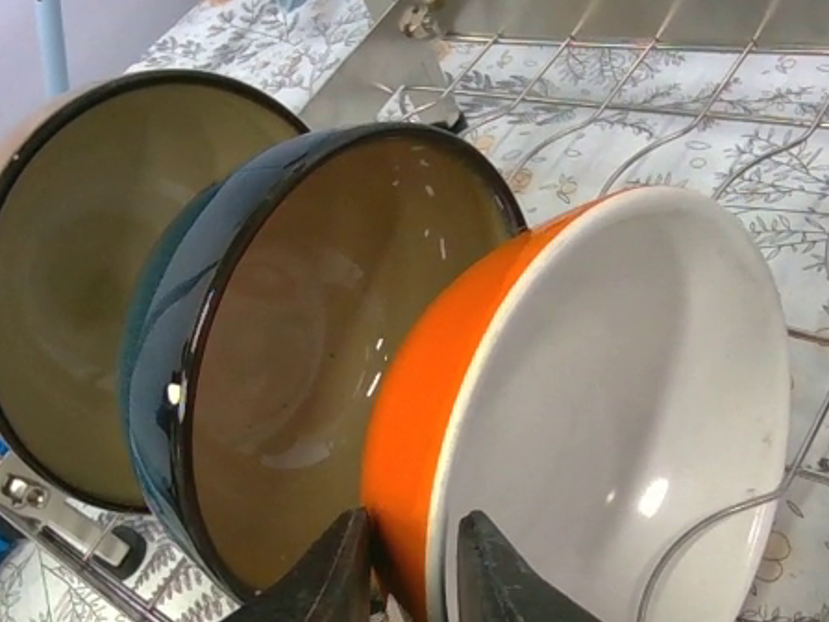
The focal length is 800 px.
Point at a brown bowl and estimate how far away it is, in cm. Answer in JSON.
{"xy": [89, 176], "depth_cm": 20.6}
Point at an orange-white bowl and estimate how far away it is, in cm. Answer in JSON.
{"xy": [580, 413], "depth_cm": 17.6}
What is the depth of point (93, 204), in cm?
21.2
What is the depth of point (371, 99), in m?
0.356
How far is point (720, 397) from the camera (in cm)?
18.4
